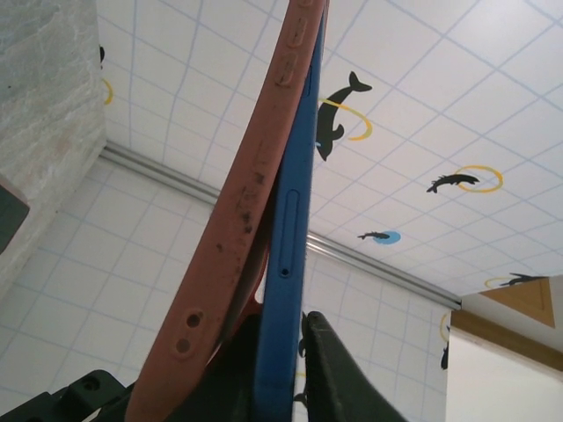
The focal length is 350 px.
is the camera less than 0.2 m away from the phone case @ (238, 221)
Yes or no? Yes
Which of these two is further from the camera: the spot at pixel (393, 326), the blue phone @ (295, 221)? It would be the spot at pixel (393, 326).
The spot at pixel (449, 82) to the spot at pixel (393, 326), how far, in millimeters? roughly 626 mm
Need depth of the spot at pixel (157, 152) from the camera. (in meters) It's about 0.704 m away.
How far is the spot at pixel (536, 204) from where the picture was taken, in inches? Estimated at 21.6 in.
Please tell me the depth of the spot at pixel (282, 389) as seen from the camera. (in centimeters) That's 6.5 cm.
